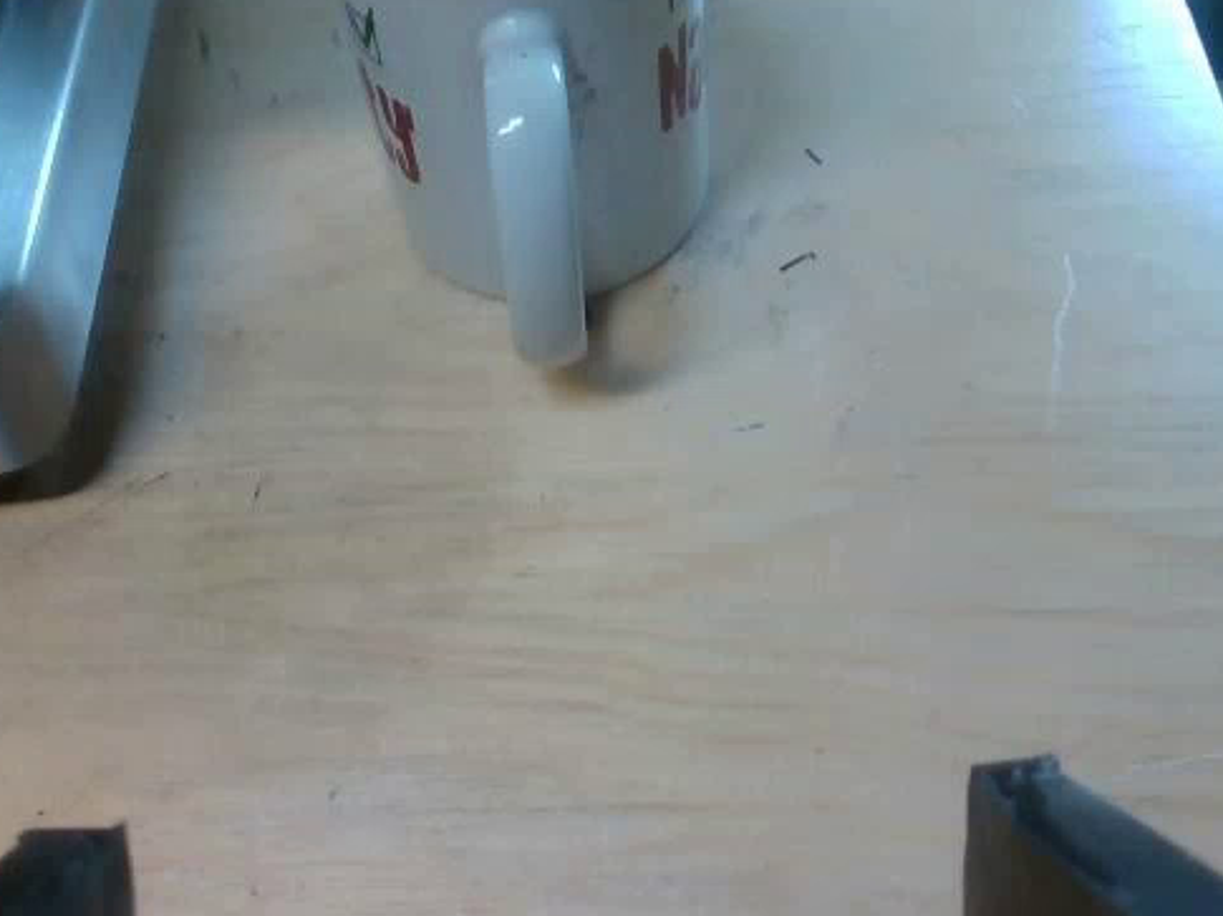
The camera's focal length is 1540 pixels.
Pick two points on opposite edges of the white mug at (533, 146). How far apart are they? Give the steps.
Physical span ≈ 7.6 cm
Endpoints: (382, 146), (707, 146)
Span in pixels = 707 − 382 = 325 px
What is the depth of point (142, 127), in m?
0.43
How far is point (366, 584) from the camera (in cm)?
33.7
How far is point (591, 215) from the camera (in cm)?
35.1
